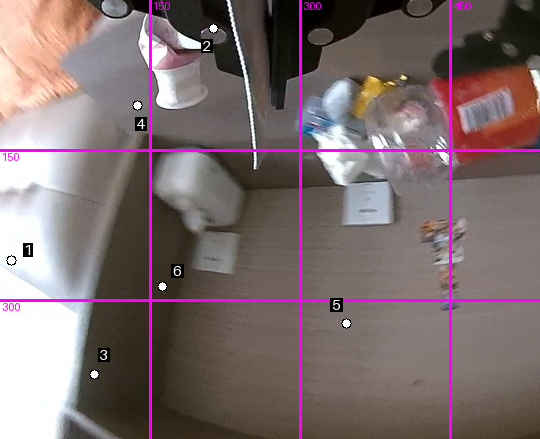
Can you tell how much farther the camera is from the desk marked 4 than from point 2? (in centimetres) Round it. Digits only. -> 38
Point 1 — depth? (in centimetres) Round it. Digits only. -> 72
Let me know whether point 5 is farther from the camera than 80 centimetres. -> Nope
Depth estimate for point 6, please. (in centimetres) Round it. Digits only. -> 58
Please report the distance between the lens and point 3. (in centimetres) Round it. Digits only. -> 41
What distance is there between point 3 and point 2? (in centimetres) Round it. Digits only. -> 53
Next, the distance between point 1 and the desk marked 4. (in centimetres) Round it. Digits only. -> 73
